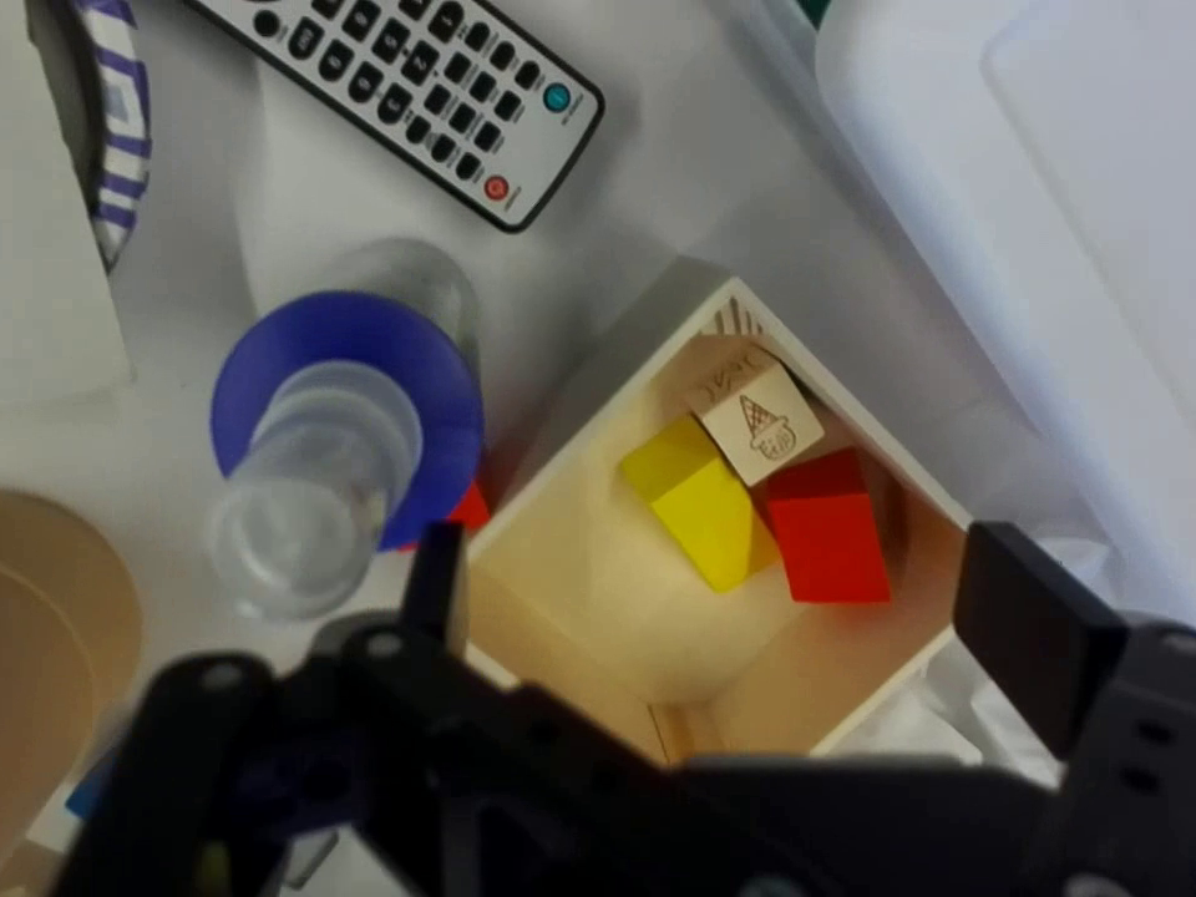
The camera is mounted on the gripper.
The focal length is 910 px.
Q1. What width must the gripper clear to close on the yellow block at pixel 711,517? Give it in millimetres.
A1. 30 mm

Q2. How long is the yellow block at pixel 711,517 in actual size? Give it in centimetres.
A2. 5.7 cm

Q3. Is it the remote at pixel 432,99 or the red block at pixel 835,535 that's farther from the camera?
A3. the red block

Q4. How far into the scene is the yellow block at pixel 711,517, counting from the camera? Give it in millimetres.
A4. 300 mm

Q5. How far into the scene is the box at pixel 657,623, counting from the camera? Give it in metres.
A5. 0.335 m

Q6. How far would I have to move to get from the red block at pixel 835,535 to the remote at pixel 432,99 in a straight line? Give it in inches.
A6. 7.1 in

